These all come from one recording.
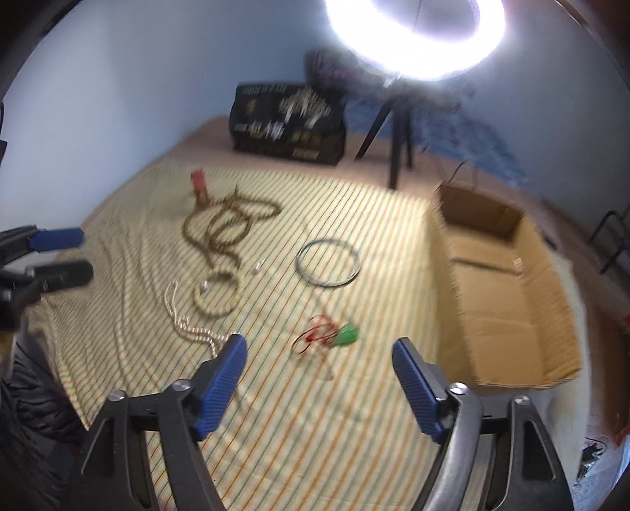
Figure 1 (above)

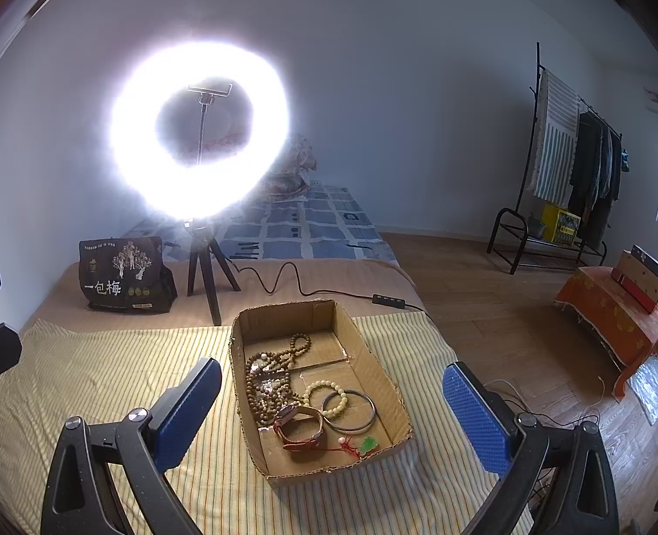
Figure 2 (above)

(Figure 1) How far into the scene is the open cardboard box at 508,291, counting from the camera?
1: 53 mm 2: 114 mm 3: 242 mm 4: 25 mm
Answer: 3
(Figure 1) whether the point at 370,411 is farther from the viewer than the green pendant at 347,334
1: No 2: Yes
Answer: 1
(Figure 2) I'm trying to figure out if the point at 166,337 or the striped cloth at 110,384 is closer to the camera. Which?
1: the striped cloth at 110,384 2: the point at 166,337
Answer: 1
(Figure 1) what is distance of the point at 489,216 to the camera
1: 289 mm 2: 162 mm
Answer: 1
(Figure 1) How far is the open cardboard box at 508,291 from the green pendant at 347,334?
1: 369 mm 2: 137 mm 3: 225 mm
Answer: 3
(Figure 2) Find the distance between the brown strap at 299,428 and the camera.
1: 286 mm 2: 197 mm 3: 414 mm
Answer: 1
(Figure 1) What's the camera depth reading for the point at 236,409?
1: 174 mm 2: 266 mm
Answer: 1
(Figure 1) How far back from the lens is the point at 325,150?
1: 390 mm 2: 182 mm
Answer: 1
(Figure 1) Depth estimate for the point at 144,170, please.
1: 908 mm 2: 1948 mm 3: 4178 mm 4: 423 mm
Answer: 4
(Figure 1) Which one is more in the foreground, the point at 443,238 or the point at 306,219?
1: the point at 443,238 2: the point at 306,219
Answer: 1
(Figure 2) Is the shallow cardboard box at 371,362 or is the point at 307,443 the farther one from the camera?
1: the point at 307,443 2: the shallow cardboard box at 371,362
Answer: 2
